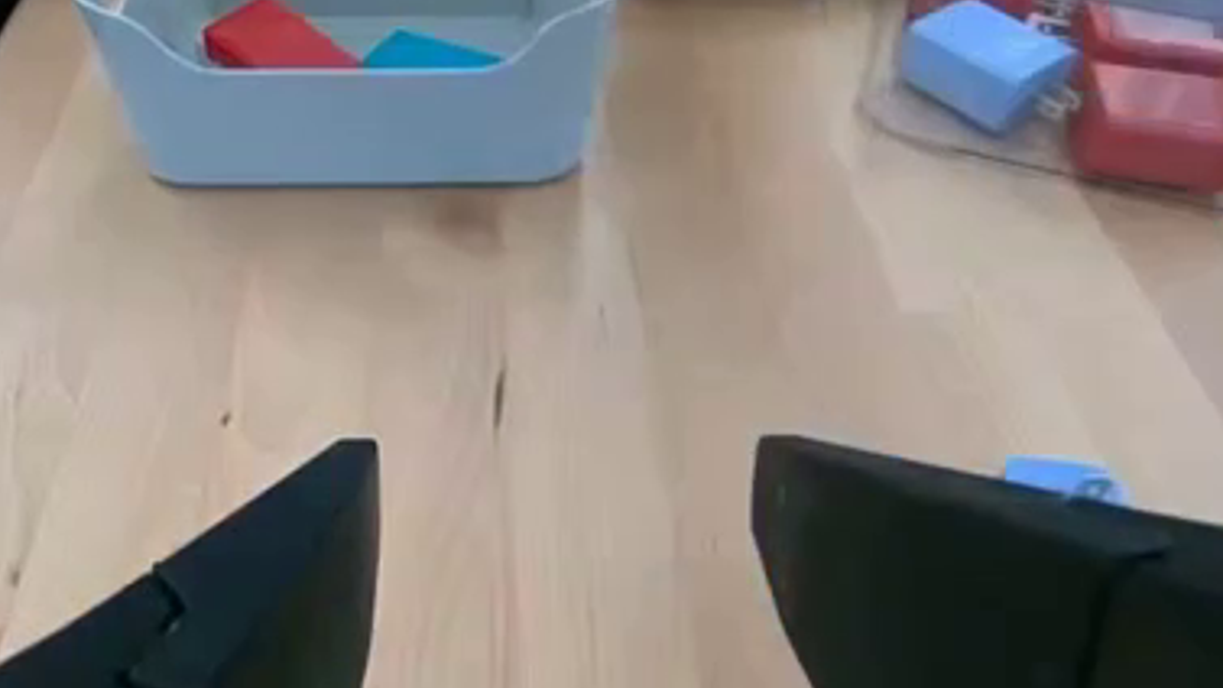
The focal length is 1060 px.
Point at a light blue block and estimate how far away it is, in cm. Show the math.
Location: (981, 63)
Endpoints: (916, 21), (1038, 94)
Size in pixels = √((1038 − 916)² + (94 − 21)²) = 142 px
Real size ≈ 6.0 cm
Distance = focal length × real size ÷ size in pixels = 1060 × 6.0 ÷ 142 = 44.8 cm
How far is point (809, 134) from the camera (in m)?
0.45
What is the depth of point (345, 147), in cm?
40.0
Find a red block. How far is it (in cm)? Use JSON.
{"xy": [1159, 121], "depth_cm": 41.1}
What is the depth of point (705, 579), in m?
0.30
